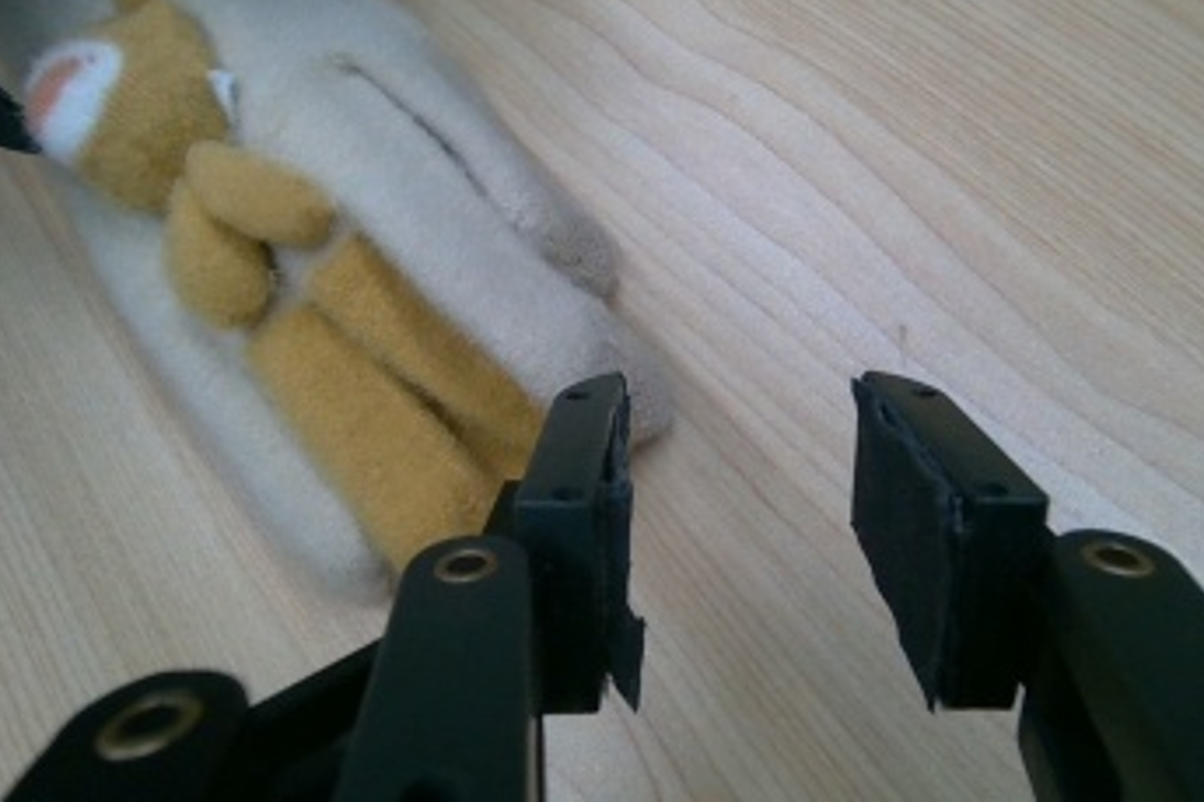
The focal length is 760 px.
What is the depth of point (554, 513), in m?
0.072
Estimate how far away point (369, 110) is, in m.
0.153
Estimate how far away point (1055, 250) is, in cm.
17.2
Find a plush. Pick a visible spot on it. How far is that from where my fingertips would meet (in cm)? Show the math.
Where the fingertips would meet: pixel (737, 425), depth ≈ 11.2 cm
Plush: pixel (355, 267), depth ≈ 14.5 cm
Forward = object depth - fingertip depth = 14.5 - 11.2 = 3.3 cm
Right of the fingertips ≈ -7.0 cm
Down from the fingertips ≈ -2.8 cm
Total distance = √(forward² + right² + down²) = √(3.3² + (-7.0)² + (-2.8)²) = 8.2 cm
